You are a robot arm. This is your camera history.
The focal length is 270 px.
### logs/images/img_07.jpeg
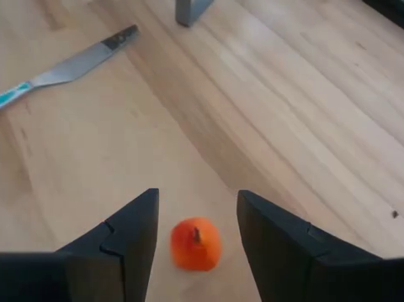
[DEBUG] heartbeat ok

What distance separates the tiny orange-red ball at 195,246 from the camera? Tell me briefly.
Somewhere near 14.3 cm.
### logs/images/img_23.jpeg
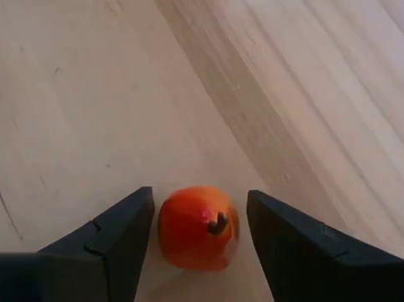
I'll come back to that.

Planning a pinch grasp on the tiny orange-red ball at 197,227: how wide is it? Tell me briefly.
Something like 2.8 cm.
